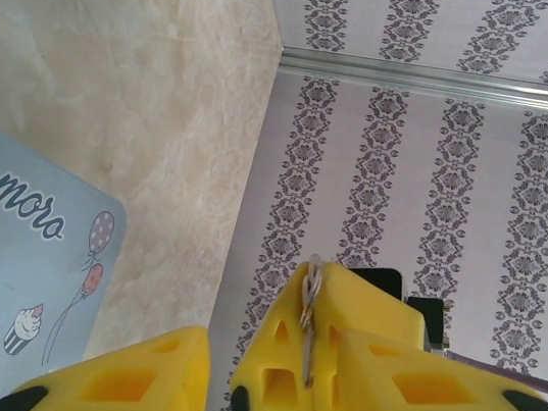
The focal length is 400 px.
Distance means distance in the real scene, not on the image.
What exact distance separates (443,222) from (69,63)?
2.070 ft

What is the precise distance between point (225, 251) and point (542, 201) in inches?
21.24

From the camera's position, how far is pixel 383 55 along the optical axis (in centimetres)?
72.7

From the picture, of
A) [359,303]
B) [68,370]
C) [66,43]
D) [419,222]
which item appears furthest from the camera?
[419,222]

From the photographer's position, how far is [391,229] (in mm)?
702

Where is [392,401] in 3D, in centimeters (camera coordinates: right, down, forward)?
(1.8, 3.0, 6.2)

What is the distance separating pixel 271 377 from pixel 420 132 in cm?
69.8

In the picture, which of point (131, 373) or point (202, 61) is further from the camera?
point (202, 61)

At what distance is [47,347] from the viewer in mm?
142

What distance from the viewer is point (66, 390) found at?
0.208 feet

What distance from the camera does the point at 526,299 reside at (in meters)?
0.65

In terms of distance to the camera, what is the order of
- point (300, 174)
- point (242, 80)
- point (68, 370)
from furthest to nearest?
point (300, 174) > point (242, 80) > point (68, 370)

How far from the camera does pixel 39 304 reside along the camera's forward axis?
13.2 cm

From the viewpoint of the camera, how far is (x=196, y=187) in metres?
0.45

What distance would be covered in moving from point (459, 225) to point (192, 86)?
20.54 inches

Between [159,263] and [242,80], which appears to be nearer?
[159,263]

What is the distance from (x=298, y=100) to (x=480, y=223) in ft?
1.30

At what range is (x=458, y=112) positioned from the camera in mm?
729

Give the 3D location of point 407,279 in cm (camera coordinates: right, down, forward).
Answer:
(22.6, 12.6, 68.2)

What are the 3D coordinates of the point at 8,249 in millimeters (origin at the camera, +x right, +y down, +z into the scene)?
(-77, 13, 115)

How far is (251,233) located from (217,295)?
12.6cm

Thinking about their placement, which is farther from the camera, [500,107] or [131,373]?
[500,107]

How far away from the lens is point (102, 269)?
0.17 metres
